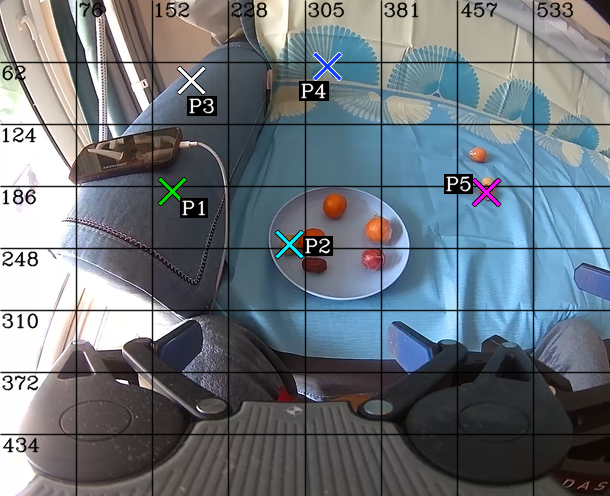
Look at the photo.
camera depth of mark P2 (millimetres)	394
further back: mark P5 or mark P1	mark P5
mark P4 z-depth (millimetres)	615
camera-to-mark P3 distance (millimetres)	454
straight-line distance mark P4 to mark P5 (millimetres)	494
